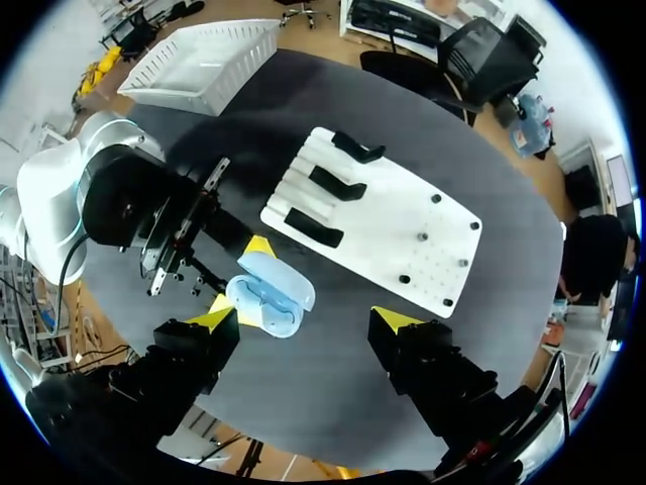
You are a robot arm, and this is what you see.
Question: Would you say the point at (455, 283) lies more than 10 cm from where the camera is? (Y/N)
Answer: Y

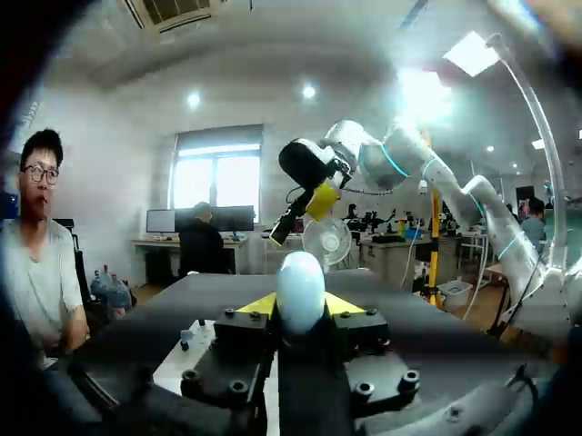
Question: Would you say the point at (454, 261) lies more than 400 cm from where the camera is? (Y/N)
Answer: N

